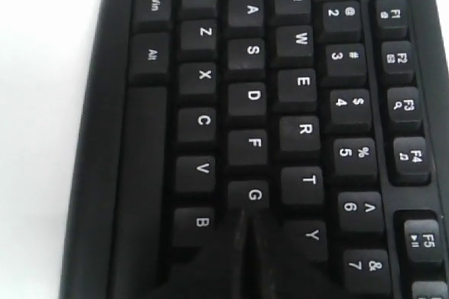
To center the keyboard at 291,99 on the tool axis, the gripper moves 1.7 centimeters to the right and 4.2 centimeters up.
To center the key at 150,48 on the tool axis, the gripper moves 3.8 centimeters to the left and 5.8 centimeters up.
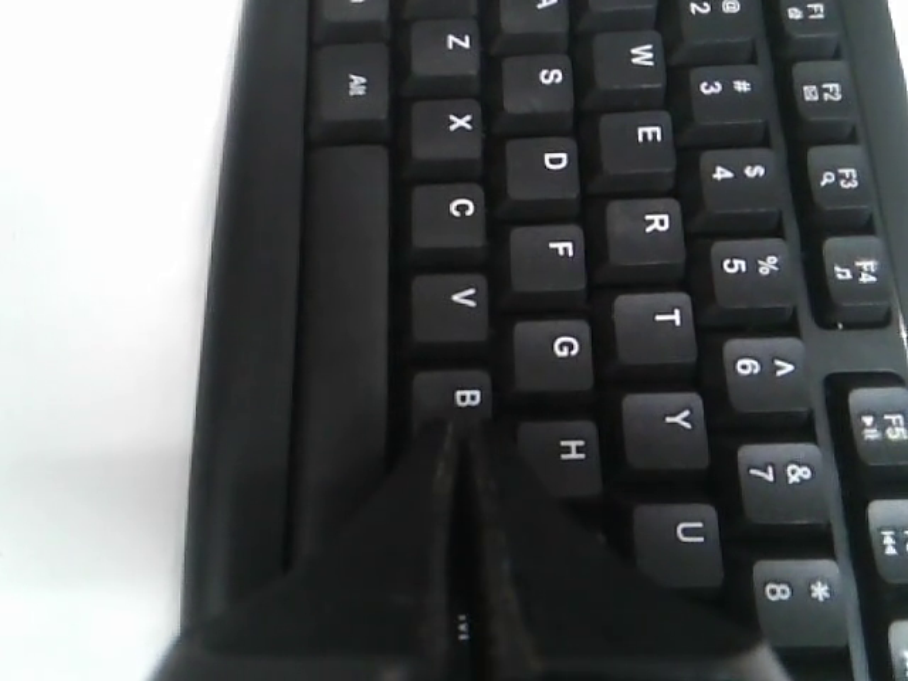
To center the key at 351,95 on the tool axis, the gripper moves 2.2 centimeters to the left and 6.5 centimeters up.
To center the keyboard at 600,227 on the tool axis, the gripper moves 2.8 centimeters to the right and 4.1 centimeters up.
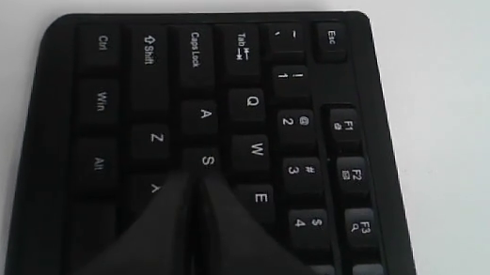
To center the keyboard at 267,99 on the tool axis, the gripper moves 3.1 centimeters to the right and 0.8 centimeters up.
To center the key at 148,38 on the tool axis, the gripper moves 1.7 centimeters to the left and 3.0 centimeters up.
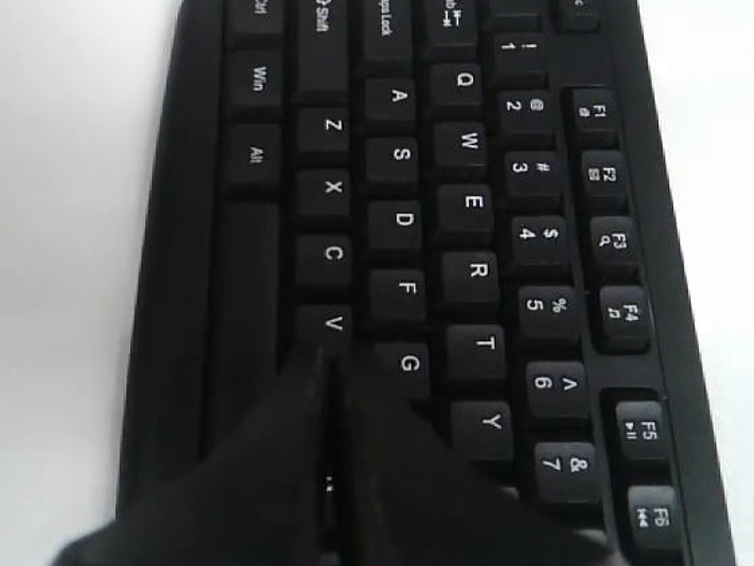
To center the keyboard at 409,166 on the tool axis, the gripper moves 2.3 centimeters to the right and 2.9 centimeters up.
